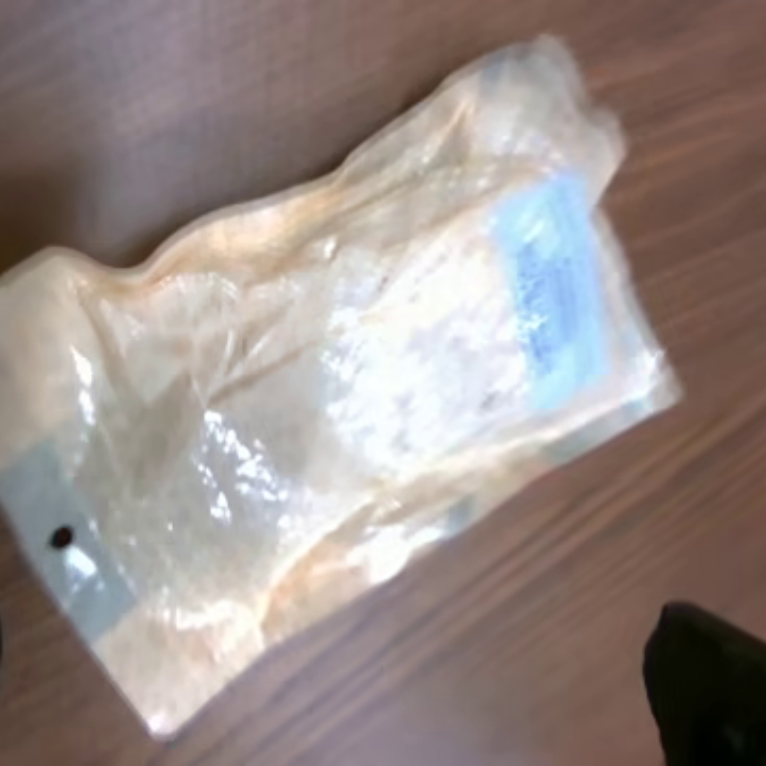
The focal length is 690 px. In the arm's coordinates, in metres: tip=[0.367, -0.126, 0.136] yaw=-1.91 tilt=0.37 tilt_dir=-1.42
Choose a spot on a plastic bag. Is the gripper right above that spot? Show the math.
Plastic bag: pixel (243, 413)
Going straight down, the gripper lands at: (176, 381)
Gap right in the image ≈ 0.020 m
Gap up in the image ≈ -0.011 m
Image right, in the arm's axes = (cos(yaw), sin(yaw)) = (cos(-1.91), sin(-1.91)) = (-0.333, -0.943)
Image up, in the arm's axes = (-sin(yaw), cos(yaw)) = (0.943, -0.333)
Move = gap right · image right + gap up · image up = 0.020 · (-0.333, -0.943) + (-0.011) · (0.943, -0.333) = (-0.017, -0.015) m
Target = tip + move = (0.367, -0.126) + (-0.017, -0.015) = (0.350, -0.141) m
Length of the move = √((-0.017)² + (-0.015)²) = 0.023 m
Lined up (within 0.02 m)? 0.023 ≥ 0.02, so no
